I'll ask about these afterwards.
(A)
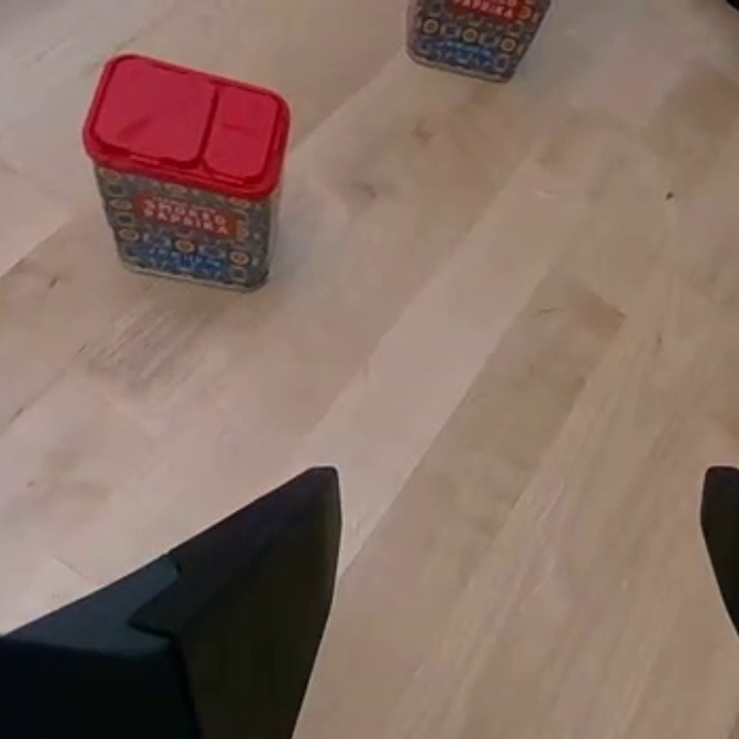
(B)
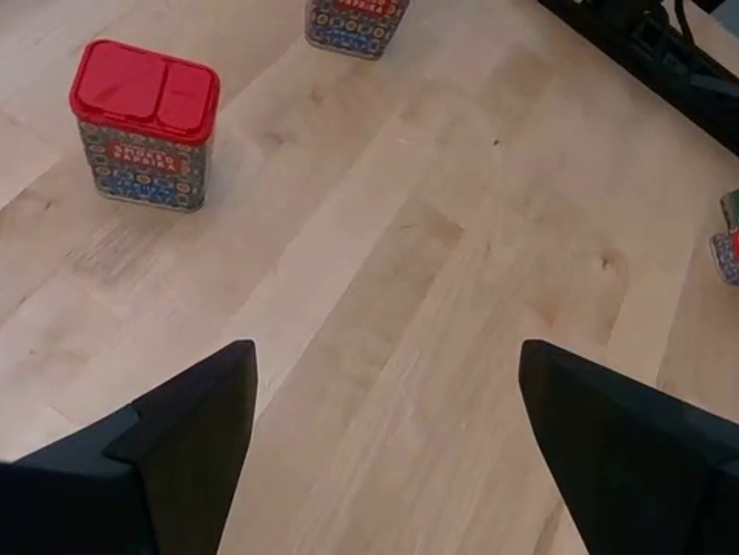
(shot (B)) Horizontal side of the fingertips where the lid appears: left
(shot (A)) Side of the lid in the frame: left.
